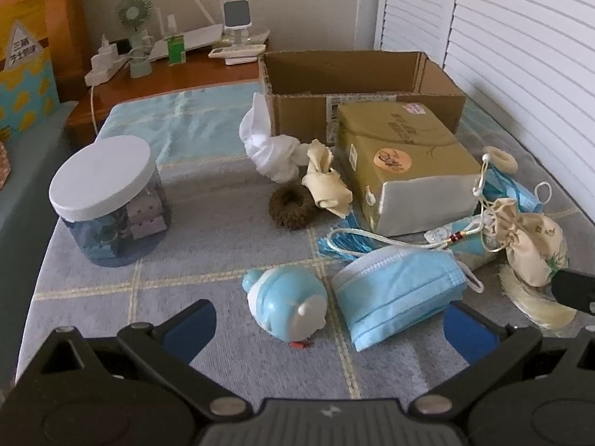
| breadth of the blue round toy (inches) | 2 |
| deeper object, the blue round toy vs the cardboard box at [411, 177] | cardboard box |
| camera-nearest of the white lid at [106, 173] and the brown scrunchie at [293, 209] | white lid |
